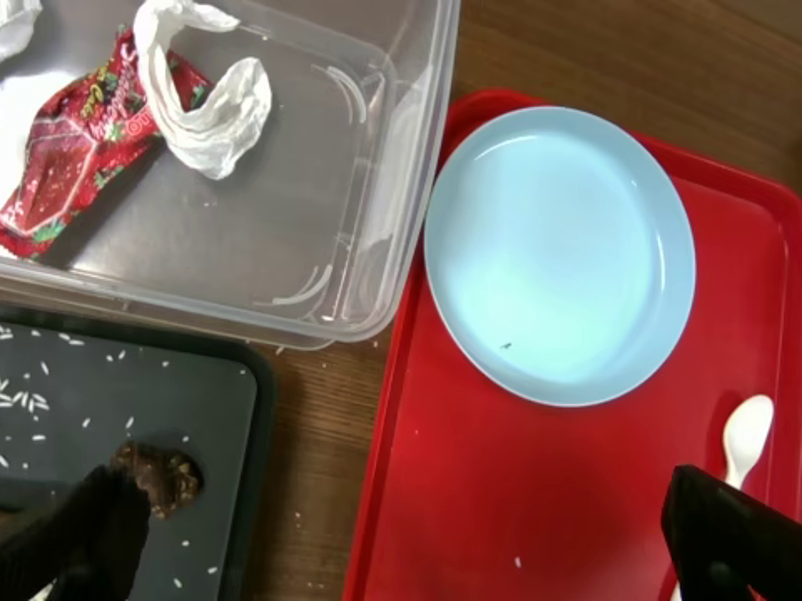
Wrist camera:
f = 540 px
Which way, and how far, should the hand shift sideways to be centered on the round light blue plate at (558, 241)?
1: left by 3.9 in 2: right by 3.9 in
2: right by 3.9 in
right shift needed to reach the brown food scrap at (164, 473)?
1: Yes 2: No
2: No
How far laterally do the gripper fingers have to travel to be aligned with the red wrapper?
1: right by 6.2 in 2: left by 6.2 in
2: left by 6.2 in
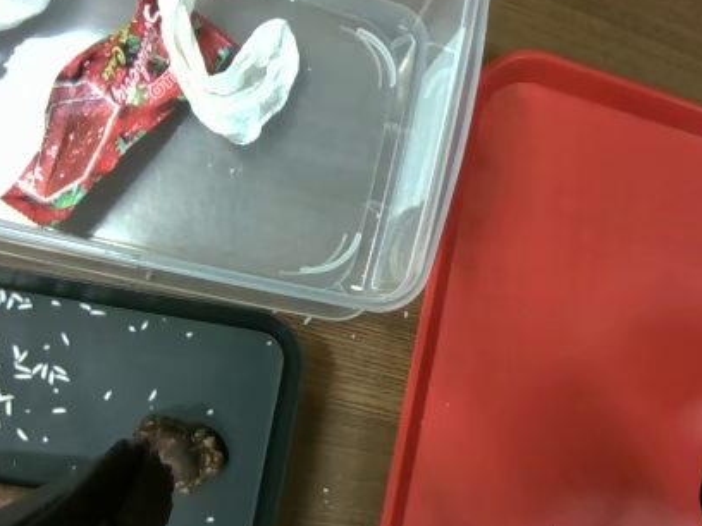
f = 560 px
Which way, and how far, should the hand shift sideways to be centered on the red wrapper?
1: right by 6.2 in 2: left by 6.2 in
2: left by 6.2 in
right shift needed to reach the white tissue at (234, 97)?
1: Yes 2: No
2: No
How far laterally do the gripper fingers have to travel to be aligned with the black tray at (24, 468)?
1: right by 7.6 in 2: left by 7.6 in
2: left by 7.6 in
